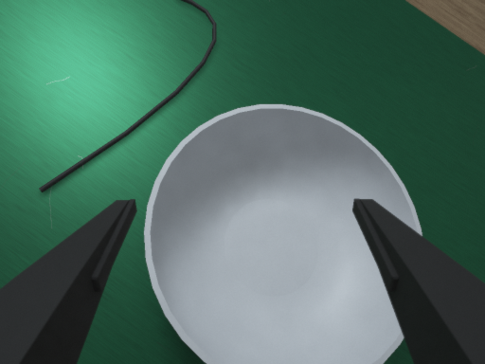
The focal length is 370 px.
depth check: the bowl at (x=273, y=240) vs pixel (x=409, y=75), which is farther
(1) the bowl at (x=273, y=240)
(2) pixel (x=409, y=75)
(2)
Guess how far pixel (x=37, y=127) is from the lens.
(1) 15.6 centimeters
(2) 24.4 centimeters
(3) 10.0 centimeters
(2)
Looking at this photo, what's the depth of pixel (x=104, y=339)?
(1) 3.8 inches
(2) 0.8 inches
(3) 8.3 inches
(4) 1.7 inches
(3)
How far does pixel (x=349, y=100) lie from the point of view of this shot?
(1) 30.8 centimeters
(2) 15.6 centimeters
(1)
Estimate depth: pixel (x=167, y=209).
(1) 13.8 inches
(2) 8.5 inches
(2)
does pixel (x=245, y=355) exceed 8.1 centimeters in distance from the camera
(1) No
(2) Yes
(2)
